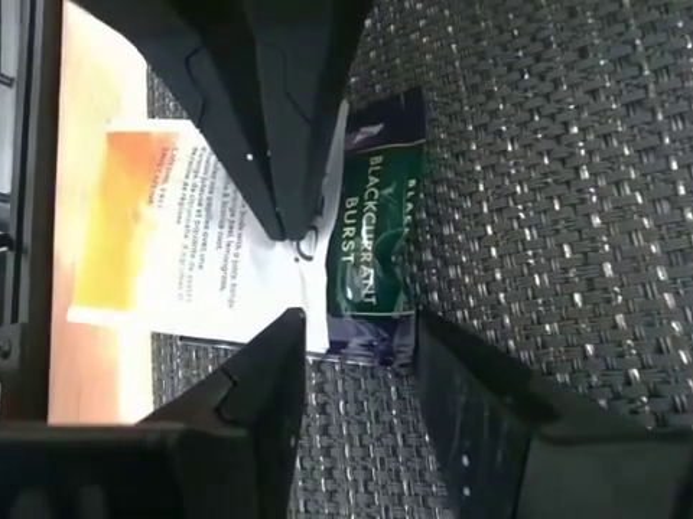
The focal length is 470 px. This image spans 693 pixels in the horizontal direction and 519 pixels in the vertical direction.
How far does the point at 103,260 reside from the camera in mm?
158

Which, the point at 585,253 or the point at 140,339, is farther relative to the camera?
the point at 140,339

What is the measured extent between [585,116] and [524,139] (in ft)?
0.04

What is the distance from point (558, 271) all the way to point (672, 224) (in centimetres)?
2.2

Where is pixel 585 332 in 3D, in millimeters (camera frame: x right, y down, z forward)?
(47, 15, 96)

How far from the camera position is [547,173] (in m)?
0.10

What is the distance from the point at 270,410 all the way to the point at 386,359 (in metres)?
0.05

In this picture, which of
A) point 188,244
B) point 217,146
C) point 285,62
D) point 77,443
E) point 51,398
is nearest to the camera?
point 77,443

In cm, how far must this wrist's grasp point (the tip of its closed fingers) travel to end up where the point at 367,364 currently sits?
0.9

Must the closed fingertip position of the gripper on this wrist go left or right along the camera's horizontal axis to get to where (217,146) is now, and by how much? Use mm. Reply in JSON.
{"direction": "left", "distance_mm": 36}

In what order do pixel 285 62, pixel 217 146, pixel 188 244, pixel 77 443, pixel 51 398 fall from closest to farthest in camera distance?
pixel 77 443 < pixel 285 62 < pixel 217 146 < pixel 188 244 < pixel 51 398

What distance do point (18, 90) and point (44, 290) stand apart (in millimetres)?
107

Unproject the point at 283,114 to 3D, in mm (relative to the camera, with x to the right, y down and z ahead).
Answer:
(-14, -31, 100)

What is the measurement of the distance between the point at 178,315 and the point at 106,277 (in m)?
0.04

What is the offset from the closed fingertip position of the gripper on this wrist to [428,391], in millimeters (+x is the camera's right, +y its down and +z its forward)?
(13, 9, -9)

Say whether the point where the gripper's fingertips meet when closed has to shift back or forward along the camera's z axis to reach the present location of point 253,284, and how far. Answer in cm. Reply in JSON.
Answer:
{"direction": "forward", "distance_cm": 2.1}

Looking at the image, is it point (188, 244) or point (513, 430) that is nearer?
point (513, 430)

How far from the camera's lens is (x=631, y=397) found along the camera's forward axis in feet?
0.30

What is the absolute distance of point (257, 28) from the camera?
9.0cm

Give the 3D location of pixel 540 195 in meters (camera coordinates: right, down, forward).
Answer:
(0.042, -0.014, 0.104)

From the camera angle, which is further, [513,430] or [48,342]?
[48,342]

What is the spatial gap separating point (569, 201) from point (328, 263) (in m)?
0.06

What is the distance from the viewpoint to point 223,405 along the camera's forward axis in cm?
6.2

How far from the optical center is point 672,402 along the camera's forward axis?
8.8cm

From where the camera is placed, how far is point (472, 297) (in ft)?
0.35

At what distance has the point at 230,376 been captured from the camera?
0.07 metres

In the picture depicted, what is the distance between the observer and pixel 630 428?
63mm
